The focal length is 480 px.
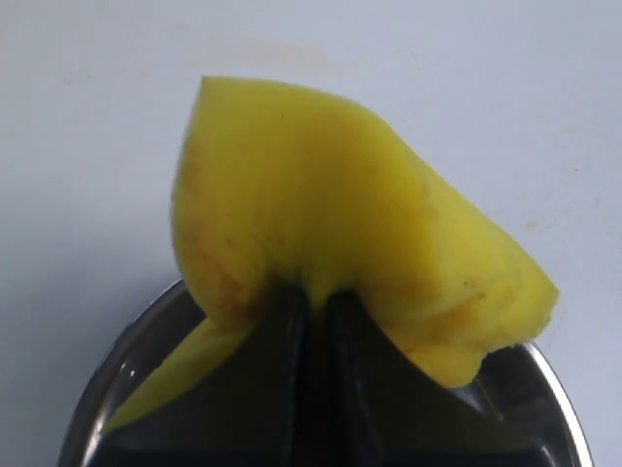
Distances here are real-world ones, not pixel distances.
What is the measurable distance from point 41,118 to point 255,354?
31.6cm

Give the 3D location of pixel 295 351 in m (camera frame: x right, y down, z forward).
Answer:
(-0.003, 0.025, 0.086)

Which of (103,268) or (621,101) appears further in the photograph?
(621,101)

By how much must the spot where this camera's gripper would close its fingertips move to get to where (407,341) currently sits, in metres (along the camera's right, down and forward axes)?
(0.026, 0.003, 0.017)

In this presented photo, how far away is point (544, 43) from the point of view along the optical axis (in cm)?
45.2

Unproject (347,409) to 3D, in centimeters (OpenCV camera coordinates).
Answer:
(0.5, 2.7, 6.7)

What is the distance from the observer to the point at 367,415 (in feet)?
0.206

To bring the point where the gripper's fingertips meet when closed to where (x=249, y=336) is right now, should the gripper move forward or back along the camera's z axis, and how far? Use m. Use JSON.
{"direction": "back", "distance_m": 0.028}

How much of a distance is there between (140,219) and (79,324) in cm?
7.2

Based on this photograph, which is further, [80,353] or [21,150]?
[21,150]

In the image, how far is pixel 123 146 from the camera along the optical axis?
1.081ft

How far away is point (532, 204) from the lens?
13.96 inches

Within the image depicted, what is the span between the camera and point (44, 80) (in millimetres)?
347

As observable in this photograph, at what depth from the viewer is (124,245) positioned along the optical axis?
0.967 feet

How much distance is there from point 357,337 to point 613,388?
282 millimetres

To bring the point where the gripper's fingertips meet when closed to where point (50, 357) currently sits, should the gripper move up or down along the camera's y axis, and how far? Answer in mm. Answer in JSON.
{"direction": "down", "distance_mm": 43}

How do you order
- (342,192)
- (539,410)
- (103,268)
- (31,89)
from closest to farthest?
(342,192) → (539,410) → (103,268) → (31,89)

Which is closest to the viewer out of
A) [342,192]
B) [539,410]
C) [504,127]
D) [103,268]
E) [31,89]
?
[342,192]

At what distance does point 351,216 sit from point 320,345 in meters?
0.040

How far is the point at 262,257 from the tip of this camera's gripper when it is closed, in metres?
0.027

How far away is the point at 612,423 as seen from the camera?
28.3 cm

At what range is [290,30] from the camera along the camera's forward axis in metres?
0.411

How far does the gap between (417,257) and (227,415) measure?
0.269 ft

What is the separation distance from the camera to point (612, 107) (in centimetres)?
42.0

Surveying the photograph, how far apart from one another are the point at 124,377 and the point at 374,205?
0.523ft

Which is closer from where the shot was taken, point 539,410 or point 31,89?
point 539,410

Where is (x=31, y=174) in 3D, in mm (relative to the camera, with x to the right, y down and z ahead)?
(-178, -25, 309)
